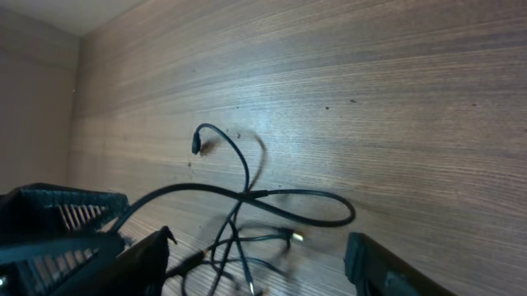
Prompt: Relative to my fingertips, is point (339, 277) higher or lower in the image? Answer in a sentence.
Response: In the image, point (339, 277) appears lower than the fingertips.

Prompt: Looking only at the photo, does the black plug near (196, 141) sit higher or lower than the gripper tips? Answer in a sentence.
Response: In the photo, the black plug near (196, 141) appears higher than the gripper tips.

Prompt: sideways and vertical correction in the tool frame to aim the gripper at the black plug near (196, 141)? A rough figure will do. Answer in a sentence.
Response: The alignment correction needed for the black plug near (196, 141) in the end effector's frame is 117 mm to the left and 116 mm down.

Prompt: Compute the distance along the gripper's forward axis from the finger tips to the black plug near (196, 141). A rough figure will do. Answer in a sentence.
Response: Along the tool axis, the black plug near (196, 141) sits beyond the tool tip by 366 mm.

